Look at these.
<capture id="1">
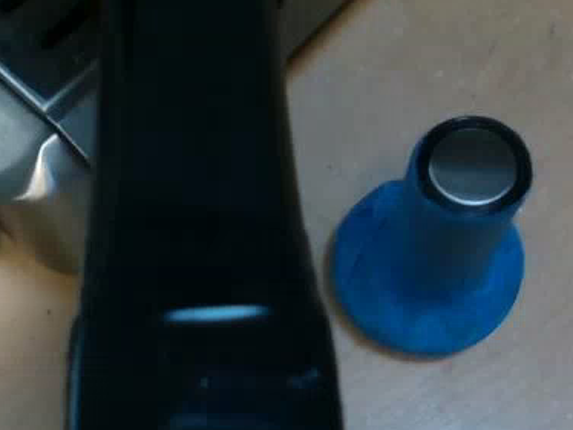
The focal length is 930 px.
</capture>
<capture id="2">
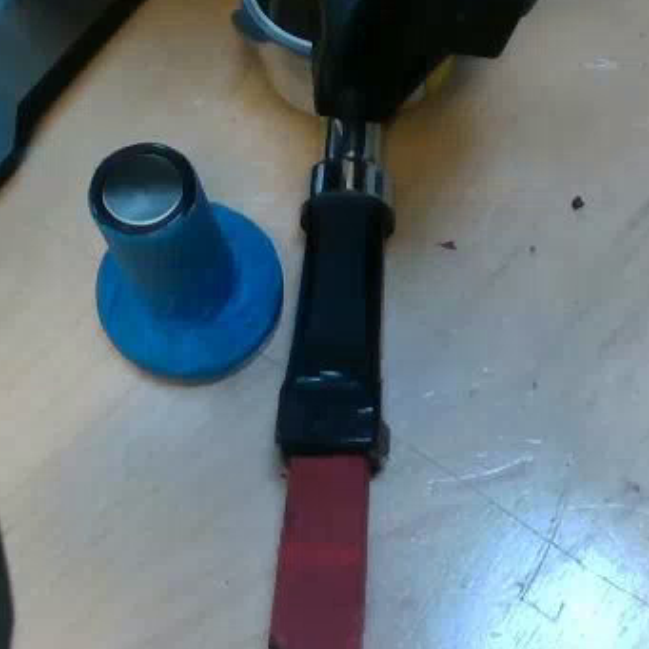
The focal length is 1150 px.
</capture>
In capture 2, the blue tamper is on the left.
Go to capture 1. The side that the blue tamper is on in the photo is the right.
